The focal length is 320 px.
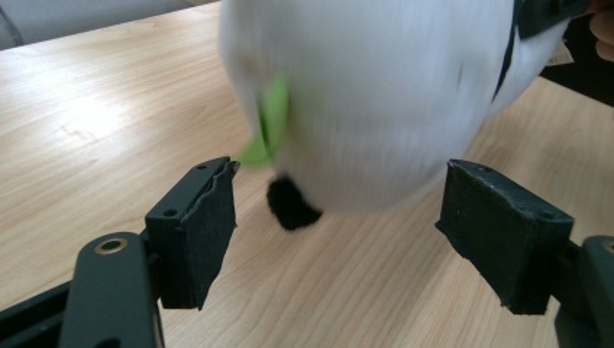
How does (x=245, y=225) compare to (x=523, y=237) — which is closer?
(x=523, y=237)

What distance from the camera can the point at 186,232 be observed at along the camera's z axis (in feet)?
0.231

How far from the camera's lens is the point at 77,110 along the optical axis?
0.845 ft

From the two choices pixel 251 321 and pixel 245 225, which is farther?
pixel 245 225

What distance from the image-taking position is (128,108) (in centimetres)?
26.9

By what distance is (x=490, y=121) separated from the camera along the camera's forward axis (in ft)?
1.125

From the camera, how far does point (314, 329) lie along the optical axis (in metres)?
0.172

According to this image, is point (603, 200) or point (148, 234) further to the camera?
point (603, 200)

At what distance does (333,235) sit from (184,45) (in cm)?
28.0

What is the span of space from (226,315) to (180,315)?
0.024 m

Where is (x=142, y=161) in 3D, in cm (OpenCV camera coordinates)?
(-12.2, -0.9, 23.3)

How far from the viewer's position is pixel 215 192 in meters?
0.088

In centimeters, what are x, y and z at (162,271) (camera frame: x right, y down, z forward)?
(-3.4, 2.3, 7.3)

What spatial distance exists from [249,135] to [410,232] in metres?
0.151

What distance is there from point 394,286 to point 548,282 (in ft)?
0.434

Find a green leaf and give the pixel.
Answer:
(268, 123)

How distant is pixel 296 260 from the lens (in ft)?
0.650

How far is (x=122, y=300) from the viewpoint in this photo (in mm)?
54
